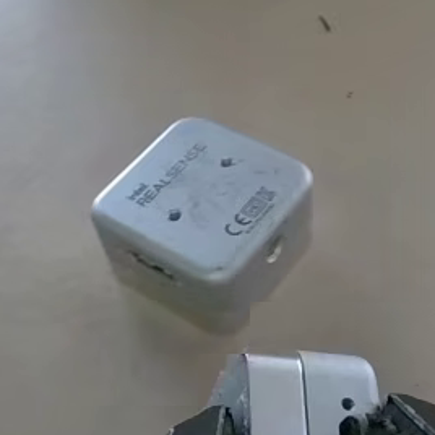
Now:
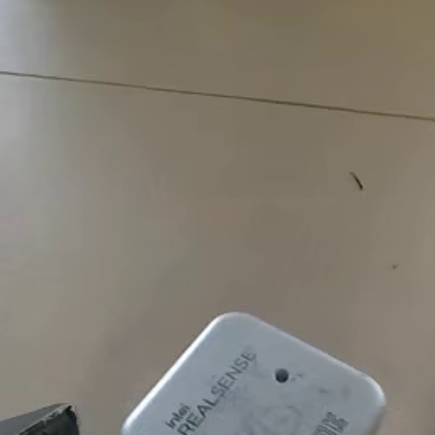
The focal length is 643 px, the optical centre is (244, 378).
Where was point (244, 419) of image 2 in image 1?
[191, 193]
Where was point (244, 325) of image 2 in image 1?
[198, 126]
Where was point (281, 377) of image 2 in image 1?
[225, 163]
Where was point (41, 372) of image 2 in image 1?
[39, 185]
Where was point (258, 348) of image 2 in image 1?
[208, 142]
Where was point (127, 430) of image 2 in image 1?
[96, 204]
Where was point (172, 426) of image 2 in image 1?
[133, 199]
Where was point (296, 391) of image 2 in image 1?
[236, 173]
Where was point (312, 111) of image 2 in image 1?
out of view
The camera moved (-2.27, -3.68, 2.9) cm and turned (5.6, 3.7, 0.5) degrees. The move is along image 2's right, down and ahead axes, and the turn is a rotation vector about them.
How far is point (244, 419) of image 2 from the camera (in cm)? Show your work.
Same point in image 1: (191, 193)
Lens distortion: small
Corrected for the turn = (191, 193) rotated by (-5.6, -3.7, -0.5) degrees = (149, 259)
Disparity in y = 259 - 419 = -160 px
Pixels from centre = 259 - 378 = -119 px
Depth = (focal length * move down - pixels from centre * move ahead) / disparity = (643 * (-3.68) - (-119) * 2.9) / (-160) = (-2366.24 - (-345.1)) / (-160) = -2021.14 / (-160) = 12.6 cm
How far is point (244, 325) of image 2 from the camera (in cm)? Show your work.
Same point in image 1: (198, 126)
Lens distortion: small
Corrected for the turn = (198, 126) rotated by (-5.6, -3.7, -0.5) degrees = (156, 195)
Disparity in y = 195 - 325 = -130 px
Pixels from centre = 195 - 378 = -183 px
Depth = (focal length * move down - pixels from centre * move ahead) / disparity = (643 * (-3.68) - (-183) * 2.9) / (-130) = (-2366.24 - (-530.7)) / (-130) = -1835.54 / (-130) = 14.1 cm
